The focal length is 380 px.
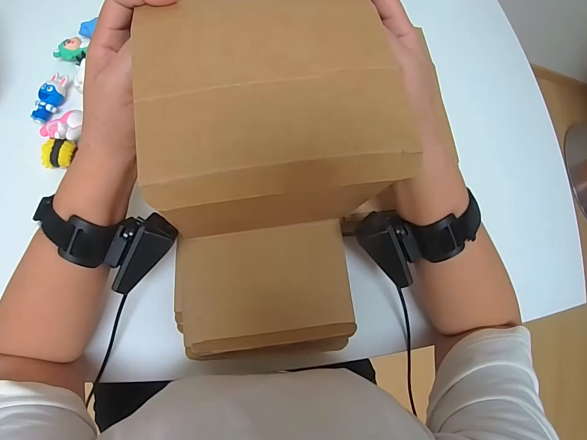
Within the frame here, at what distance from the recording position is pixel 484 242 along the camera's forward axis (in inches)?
12.24

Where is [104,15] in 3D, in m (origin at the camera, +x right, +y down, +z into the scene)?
(-0.115, -0.136, 0.196)

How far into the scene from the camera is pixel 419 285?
0.34 meters

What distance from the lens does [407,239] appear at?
307 mm

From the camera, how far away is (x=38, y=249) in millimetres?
238

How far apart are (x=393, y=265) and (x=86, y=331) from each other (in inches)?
10.56

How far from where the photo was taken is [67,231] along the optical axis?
23.4 centimetres

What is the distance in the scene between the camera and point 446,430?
0.24m

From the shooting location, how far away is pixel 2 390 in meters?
0.19

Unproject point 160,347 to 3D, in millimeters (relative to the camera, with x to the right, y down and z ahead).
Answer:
(-136, 133, 359)

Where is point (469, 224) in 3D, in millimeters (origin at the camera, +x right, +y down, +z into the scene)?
(143, 1, 283)

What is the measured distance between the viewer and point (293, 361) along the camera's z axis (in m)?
0.34

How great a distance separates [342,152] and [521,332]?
0.25 metres

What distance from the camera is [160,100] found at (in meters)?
0.18

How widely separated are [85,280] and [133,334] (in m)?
0.12
